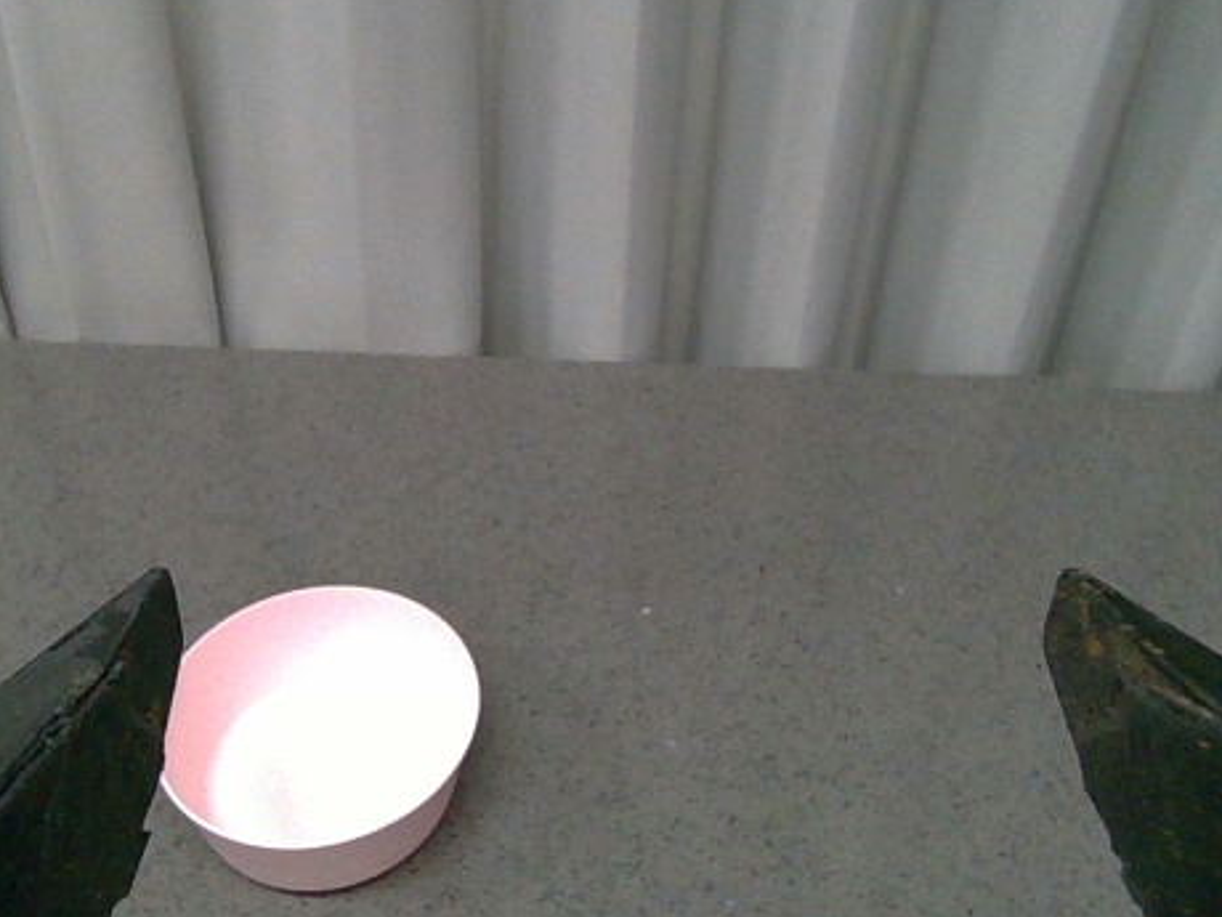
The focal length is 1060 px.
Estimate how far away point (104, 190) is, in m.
0.650
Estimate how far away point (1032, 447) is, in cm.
62.7
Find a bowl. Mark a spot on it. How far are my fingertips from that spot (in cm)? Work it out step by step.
Where the fingertips would meet: pixel (589, 596), depth ~ 10.0 cm
Bowl: pixel (320, 734), depth ~ 43.7 cm
Ahead = object depth - fingertip depth = 43.7 - 10.0 = 33.7 cm
Right of the fingertips ~ -8.5 cm
Down from the fingertips ~ 13.3 cm
Total distance = sqrt(ahead**2 + right**2 + down**2) = sqrt(33.7**2 + (-8.5)**2 + 13.3**2) = 37.2 cm
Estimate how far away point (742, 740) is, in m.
0.440
